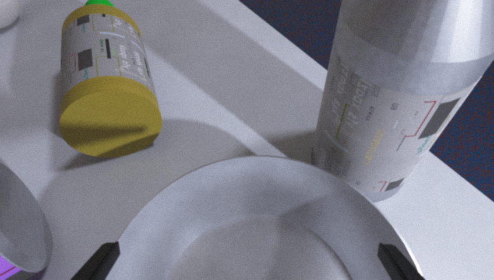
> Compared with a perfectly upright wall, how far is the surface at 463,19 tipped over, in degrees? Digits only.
32
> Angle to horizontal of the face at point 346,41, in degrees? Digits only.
90
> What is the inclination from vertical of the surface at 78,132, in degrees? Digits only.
0
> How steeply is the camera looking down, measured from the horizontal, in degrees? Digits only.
53
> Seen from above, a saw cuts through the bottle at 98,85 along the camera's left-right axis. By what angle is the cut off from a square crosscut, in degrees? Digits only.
16
